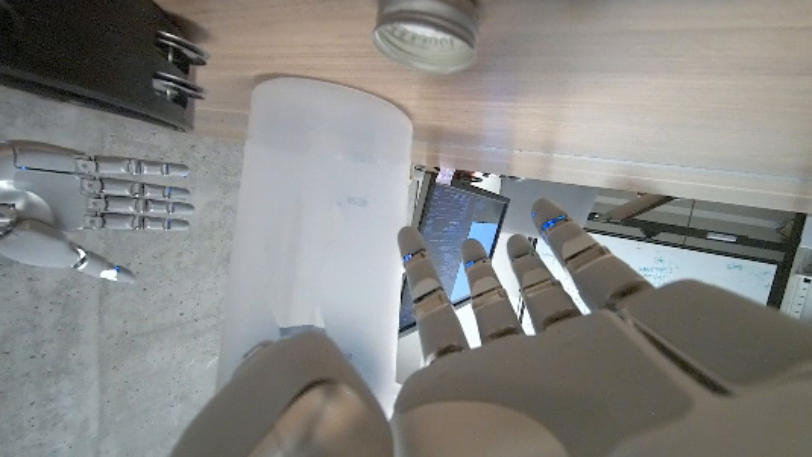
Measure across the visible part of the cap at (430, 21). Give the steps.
Real span ≈ 3.5 cm
Edges: (377, 13), (479, 30)
Apparent span = sqrt((479 - 377)^2 + (30 - 13)^2) = 103 px
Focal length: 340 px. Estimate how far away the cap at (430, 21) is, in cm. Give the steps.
Depth = focal length * real span / apparent span = 340 * 3.5 / 103 = 11.6 cm
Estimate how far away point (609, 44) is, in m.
0.131
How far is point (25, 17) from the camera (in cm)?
11.5
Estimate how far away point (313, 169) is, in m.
0.240
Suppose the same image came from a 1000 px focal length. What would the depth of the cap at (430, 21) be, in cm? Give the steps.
Depth = focal length * real span / apparent span = 1000 * 3.5 / 103 = 34.0 cm
